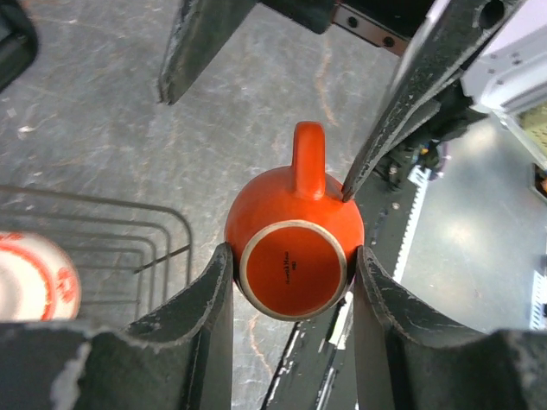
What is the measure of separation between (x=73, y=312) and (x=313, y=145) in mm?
260

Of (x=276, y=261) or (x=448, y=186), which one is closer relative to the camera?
(x=276, y=261)

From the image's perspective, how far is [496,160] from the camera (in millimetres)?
732

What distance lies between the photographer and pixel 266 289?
0.132 metres

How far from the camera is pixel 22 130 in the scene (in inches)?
14.04

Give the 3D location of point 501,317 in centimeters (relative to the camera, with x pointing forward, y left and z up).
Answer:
(62.0, -40.4, -19.9)

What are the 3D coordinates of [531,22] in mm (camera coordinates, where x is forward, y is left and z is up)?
(402, -298, 212)

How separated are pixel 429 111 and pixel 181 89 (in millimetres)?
117

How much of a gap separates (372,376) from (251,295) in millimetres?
43

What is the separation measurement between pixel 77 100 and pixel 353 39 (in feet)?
1.398

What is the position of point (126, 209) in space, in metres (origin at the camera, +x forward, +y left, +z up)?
(0.381, 0.143, -0.004)

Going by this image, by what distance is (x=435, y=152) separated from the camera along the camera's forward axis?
0.600 metres

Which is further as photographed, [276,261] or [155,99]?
[155,99]

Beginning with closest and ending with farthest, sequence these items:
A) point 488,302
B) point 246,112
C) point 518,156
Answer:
point 246,112 < point 488,302 < point 518,156

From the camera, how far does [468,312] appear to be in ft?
1.906

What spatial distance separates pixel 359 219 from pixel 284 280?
3.9 centimetres

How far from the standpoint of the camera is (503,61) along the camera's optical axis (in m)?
0.419

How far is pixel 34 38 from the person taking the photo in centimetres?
36.1

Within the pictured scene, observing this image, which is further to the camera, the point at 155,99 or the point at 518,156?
the point at 518,156

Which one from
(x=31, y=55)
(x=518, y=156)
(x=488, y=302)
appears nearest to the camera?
(x=31, y=55)

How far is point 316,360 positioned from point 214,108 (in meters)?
0.322

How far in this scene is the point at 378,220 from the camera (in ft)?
1.741

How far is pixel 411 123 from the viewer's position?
0.568ft
